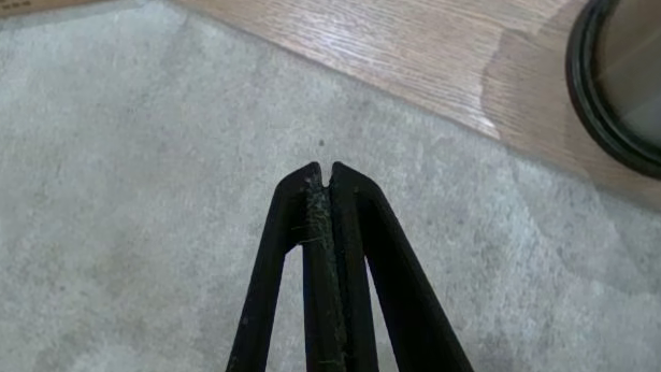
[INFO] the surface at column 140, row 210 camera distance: 707 millimeters
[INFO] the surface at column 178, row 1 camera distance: 762 millimeters
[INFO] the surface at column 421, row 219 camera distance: 719 millimeters
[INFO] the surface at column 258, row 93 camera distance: 741 millimeters
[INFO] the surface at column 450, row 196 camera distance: 726 millimeters
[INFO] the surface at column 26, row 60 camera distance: 735 millimeters
